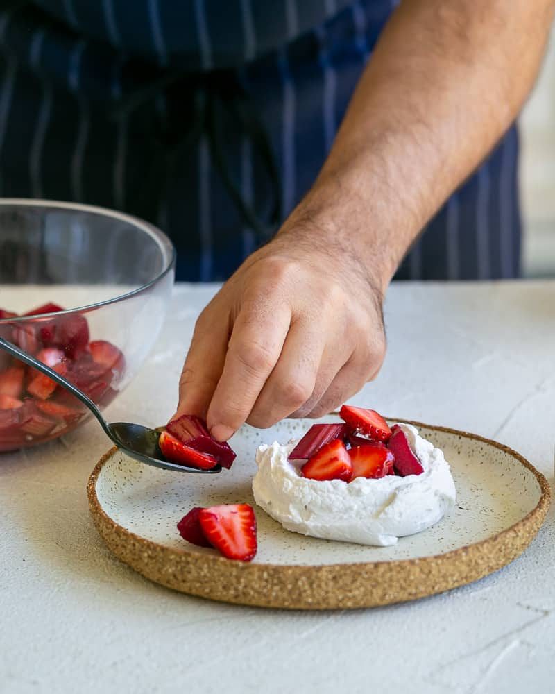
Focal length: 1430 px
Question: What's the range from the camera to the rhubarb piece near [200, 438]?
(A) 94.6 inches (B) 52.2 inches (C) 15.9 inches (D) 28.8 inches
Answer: (D) 28.8 inches

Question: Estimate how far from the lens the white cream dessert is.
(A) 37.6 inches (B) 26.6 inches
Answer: (B) 26.6 inches

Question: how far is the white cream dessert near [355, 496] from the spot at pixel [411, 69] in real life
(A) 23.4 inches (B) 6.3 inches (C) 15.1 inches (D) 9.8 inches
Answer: (C) 15.1 inches

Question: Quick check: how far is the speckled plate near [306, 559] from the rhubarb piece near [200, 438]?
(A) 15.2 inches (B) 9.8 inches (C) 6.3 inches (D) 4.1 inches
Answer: (D) 4.1 inches

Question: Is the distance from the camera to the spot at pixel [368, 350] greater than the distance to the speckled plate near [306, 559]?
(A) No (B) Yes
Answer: (B) Yes

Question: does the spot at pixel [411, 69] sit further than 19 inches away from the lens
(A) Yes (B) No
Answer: (A) Yes

